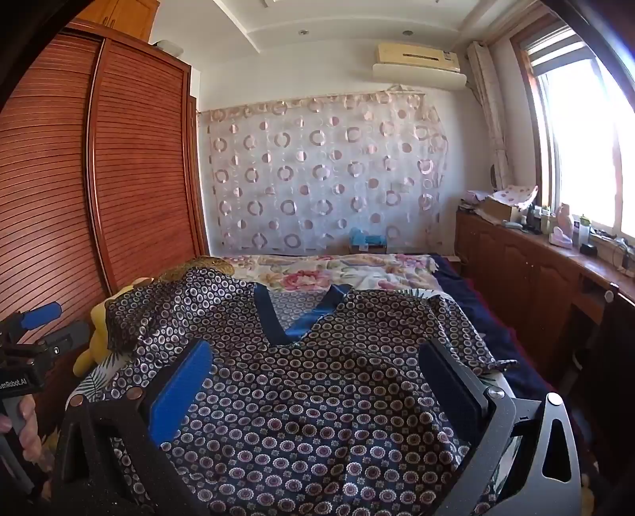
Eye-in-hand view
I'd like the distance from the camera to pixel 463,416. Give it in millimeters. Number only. 66
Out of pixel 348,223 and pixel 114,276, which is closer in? pixel 114,276
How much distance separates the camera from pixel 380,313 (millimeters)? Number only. 420
